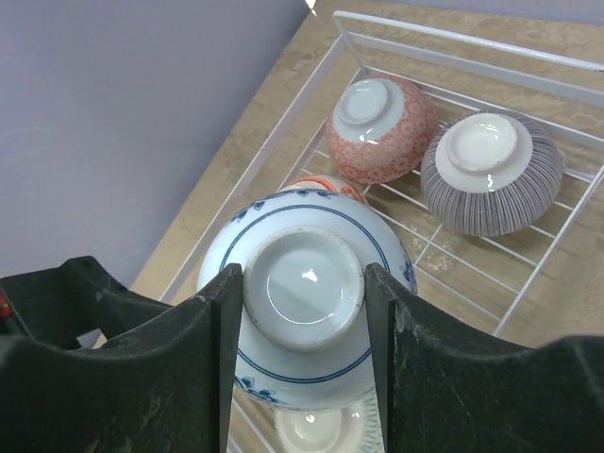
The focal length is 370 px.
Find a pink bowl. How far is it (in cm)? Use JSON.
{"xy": [382, 123], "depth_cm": 33.4}
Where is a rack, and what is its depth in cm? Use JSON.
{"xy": [349, 40], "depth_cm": 37.6}
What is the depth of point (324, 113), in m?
0.50
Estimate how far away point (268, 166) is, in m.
0.51
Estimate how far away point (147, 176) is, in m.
0.55
